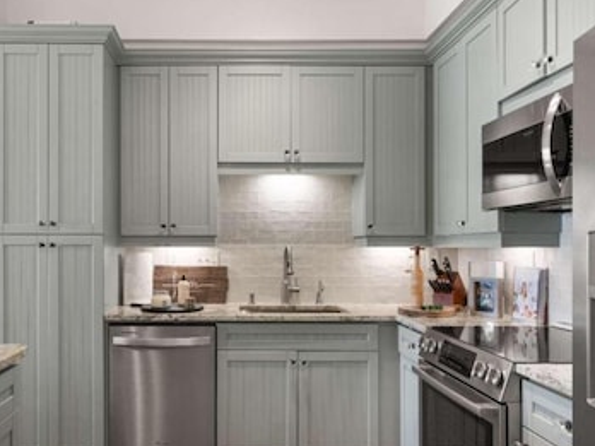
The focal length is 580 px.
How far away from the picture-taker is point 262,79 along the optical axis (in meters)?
3.83

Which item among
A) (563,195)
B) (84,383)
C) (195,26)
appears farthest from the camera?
(195,26)

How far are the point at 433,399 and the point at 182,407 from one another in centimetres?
149

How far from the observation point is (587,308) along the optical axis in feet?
4.54

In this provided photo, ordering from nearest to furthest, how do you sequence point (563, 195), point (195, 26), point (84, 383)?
point (563, 195), point (84, 383), point (195, 26)

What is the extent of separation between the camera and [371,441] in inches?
136

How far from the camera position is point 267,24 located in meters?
3.92

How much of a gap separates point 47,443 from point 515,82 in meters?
3.10

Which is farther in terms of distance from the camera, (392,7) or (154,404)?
(392,7)

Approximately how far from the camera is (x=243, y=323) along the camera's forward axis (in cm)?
342

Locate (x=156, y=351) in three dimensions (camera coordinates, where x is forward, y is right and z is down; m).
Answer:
(3.32, -0.83, 0.76)

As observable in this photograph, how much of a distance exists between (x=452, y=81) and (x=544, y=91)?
1.05 m

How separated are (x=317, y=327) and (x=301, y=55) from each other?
1739 mm

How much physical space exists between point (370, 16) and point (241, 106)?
105 centimetres

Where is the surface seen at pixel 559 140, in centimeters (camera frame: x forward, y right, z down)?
(220, 91, -28)

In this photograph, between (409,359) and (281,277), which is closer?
(409,359)

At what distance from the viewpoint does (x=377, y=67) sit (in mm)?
3915

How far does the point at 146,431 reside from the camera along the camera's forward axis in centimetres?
328

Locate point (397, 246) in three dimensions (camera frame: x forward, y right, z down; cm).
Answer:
(401, 66, 17)

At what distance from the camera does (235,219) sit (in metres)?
4.00

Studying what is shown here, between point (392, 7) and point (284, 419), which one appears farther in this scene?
point (392, 7)

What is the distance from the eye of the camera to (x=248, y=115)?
380cm

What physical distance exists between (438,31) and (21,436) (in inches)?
134
